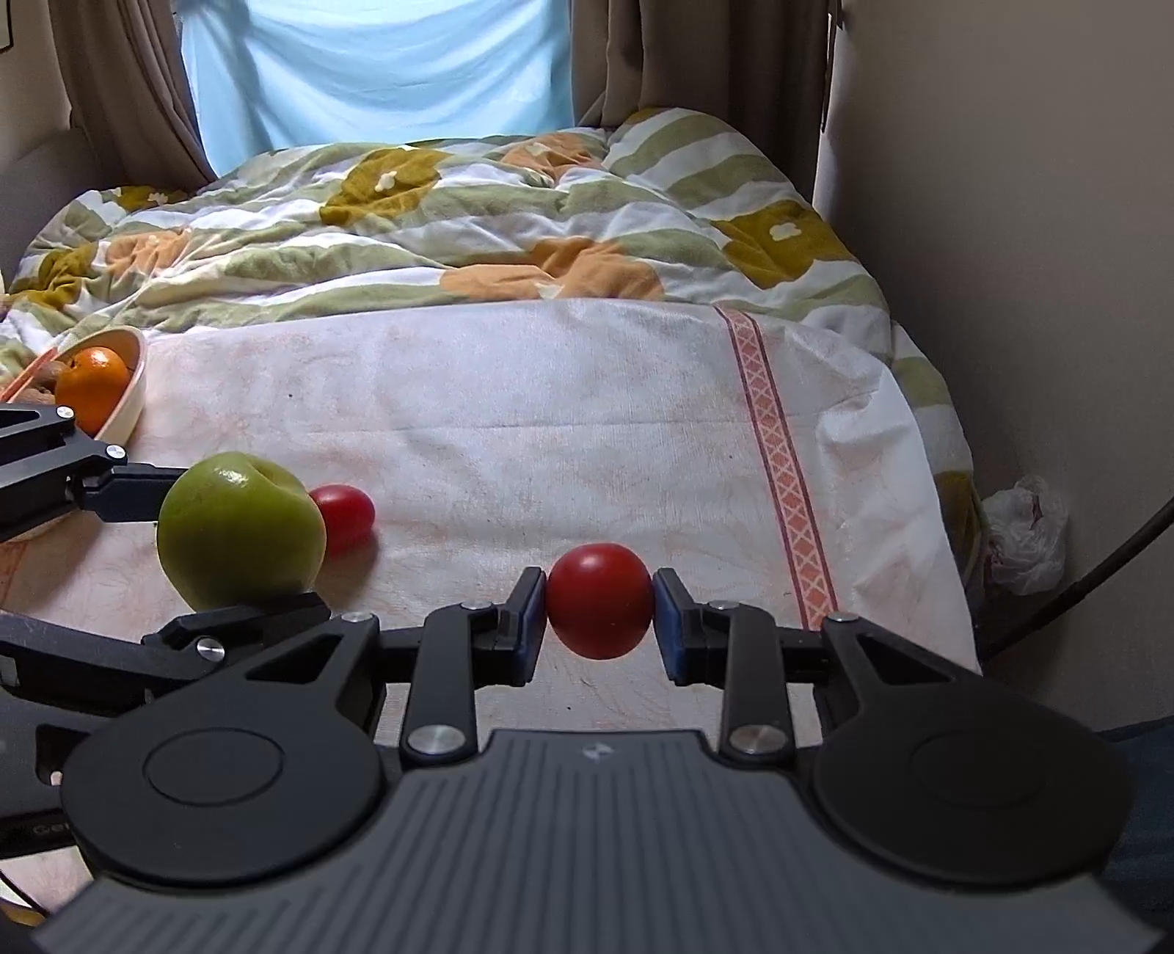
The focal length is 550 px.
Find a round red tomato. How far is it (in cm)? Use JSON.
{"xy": [600, 611], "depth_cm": 11.6}
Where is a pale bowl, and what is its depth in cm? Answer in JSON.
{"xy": [133, 404], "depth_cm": 25.9}
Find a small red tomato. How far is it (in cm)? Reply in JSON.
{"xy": [343, 516], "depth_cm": 21.6}
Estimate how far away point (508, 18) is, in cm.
99.6
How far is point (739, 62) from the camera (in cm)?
88.1
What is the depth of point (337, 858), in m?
0.037
